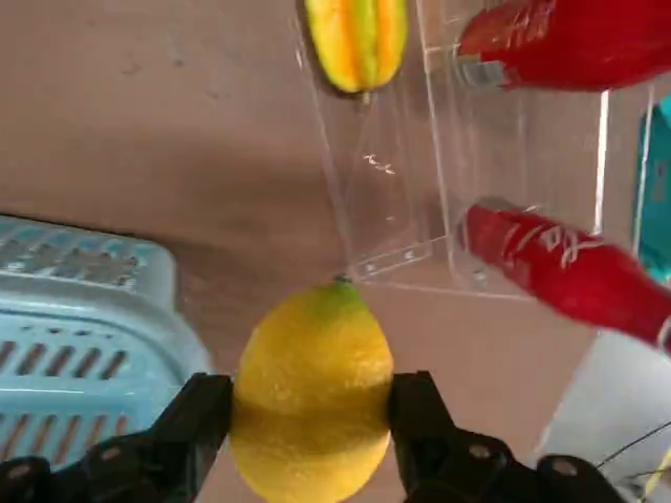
<question>From where this photo was taken, how far away is the point at column 550, row 396?
A. 276 millimetres
B. 556 millimetres</question>
<answer>B</answer>
<question>Along the viewing direction, how far away is the point at column 317, row 206?
A. 374 millimetres
B. 224 millimetres</question>
<answer>A</answer>
<question>Could you work out the distance between the point at column 600, row 248 and the point at column 317, row 206?
A. 228 millimetres
B. 132 millimetres</question>
<answer>A</answer>
